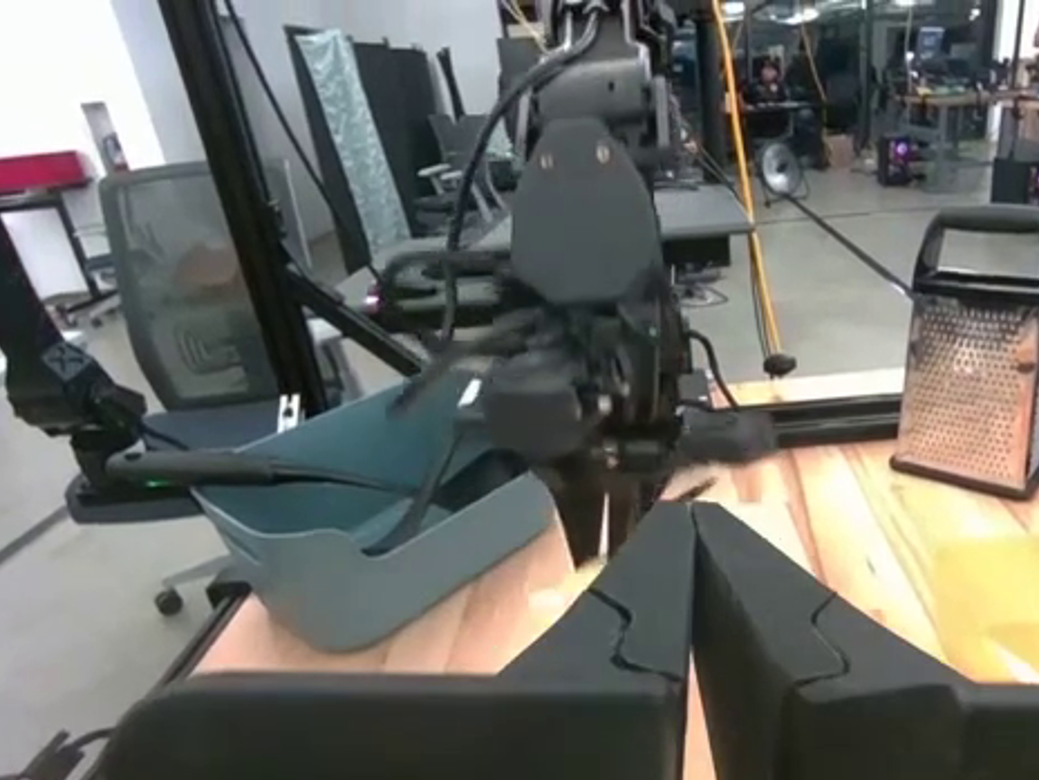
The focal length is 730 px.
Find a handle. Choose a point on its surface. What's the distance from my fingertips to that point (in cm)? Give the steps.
Where the fingertips would meet: pixel (699, 532), depth ≈ 10.9 cm
Handle: pixel (990, 220), depth ≈ 59.7 cm
Forward = object depth - fingertip depth = 59.7 - 10.9 = 48.8 cm
Right of the fingertips ≈ 28.9 cm
Down from the fingertips ≈ -17.4 cm
Straight-line distance = √(forward² + right² + down²) = √(48.8² + 28.9² + (-17.4)²) = 59.3 cm
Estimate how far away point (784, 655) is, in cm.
6.3
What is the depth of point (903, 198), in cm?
615.2
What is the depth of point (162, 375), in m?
1.916
